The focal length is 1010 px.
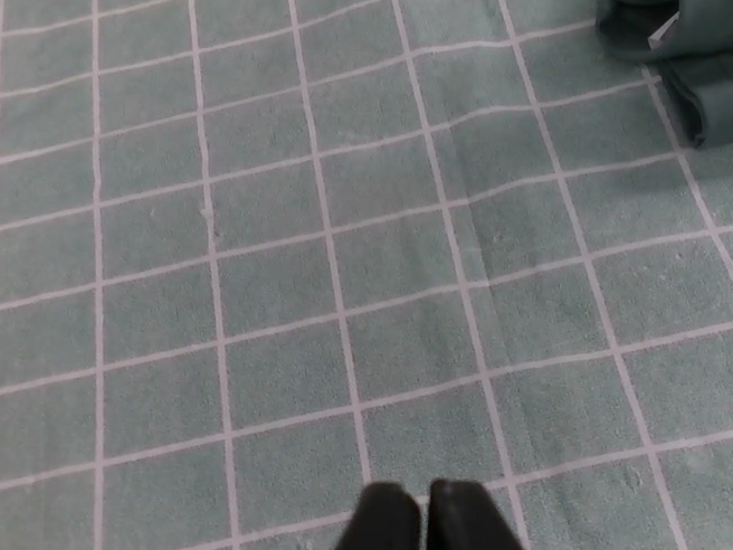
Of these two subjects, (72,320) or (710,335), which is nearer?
(710,335)

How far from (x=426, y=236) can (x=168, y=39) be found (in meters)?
0.176

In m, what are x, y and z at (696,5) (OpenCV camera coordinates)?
(0.119, -0.098, 0.365)

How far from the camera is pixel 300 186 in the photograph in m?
0.424

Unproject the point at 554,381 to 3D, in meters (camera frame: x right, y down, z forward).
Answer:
(0.067, 0.038, 0.353)

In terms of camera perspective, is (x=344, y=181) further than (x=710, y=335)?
Yes

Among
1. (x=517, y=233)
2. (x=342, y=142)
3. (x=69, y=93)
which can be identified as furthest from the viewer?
(x=69, y=93)

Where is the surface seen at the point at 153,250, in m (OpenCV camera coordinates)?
(-0.088, -0.010, 0.419)

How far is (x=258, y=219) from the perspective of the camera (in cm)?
41.8

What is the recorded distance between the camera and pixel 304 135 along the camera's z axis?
43.7cm

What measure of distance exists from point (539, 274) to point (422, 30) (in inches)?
5.43

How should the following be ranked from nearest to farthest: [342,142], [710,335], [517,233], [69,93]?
1. [710,335]
2. [517,233]
3. [342,142]
4. [69,93]

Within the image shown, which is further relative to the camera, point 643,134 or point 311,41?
point 311,41

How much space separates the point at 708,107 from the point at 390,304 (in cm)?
13.9

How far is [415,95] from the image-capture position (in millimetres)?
437

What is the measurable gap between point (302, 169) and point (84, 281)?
0.330 feet

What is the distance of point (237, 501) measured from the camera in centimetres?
35.3

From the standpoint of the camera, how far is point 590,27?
440mm

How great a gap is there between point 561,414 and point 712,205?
0.104m

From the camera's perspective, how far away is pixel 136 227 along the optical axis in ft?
1.404

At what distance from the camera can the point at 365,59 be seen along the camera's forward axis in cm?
45.2

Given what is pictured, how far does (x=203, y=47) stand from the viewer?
479mm
